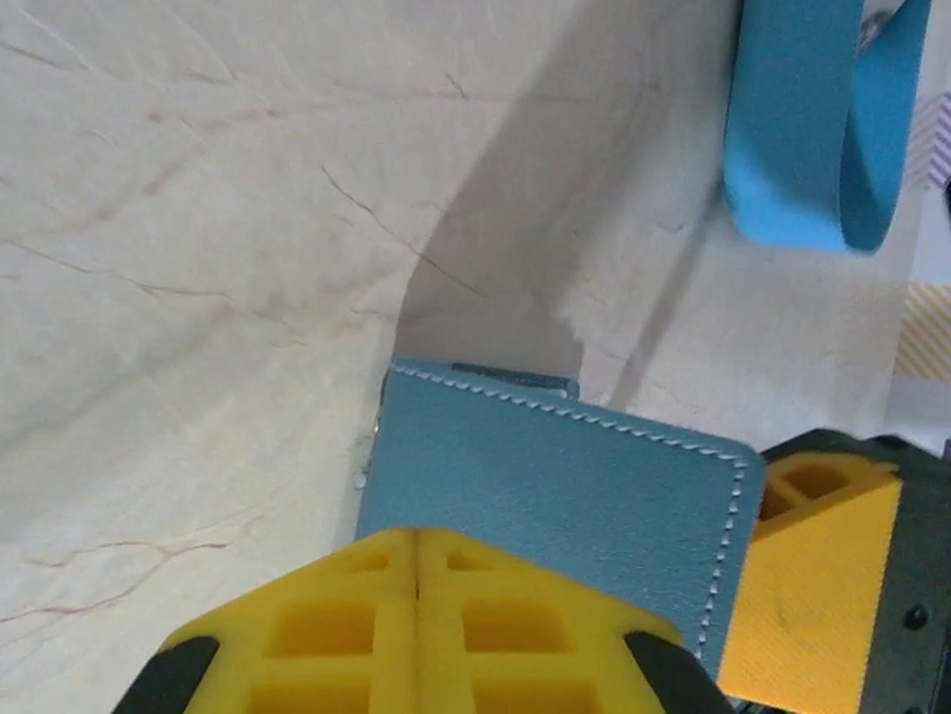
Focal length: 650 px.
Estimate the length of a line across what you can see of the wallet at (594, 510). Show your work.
Actual size ≈ 7.5 cm
Edges: (378, 431), (740, 564)
Size in pixels = √((740 - 378)² + (564 - 431)²) = 386 px
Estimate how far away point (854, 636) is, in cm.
13.4
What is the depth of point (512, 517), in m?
0.122
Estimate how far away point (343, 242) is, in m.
0.139
